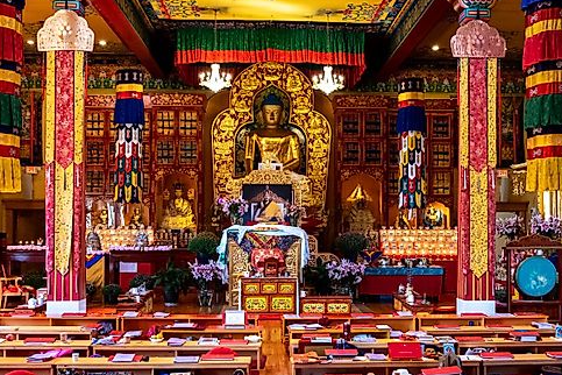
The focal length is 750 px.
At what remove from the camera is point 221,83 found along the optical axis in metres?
15.6

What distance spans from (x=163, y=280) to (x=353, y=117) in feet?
25.9

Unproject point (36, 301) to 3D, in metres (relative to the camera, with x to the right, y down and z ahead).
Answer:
(-3.27, 1.52, 9.98)

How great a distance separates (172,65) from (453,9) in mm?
7643

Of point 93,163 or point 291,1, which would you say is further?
point 93,163

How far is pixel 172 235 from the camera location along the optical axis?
53.9 ft

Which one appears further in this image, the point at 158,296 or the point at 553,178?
the point at 158,296

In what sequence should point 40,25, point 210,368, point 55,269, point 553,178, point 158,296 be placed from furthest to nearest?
point 40,25 → point 158,296 → point 55,269 → point 553,178 → point 210,368

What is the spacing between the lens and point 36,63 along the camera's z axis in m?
17.9

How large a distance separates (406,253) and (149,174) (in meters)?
6.90

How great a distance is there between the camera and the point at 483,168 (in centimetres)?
1034

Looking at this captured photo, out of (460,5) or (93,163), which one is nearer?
(460,5)

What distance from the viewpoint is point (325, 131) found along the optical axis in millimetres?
18096

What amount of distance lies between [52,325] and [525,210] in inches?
488

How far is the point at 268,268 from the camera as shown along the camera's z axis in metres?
11.5

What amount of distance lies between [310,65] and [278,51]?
3.03 metres

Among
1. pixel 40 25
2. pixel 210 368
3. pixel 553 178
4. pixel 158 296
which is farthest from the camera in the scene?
pixel 40 25

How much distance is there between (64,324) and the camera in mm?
7924

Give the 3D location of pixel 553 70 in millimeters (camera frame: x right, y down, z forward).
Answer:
(2734, -1169, 7658)

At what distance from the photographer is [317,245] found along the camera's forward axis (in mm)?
16455

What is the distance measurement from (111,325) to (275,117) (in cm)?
1028

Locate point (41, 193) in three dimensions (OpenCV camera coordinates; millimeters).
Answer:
(-5732, 159, 18009)

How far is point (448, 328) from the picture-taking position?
7670mm
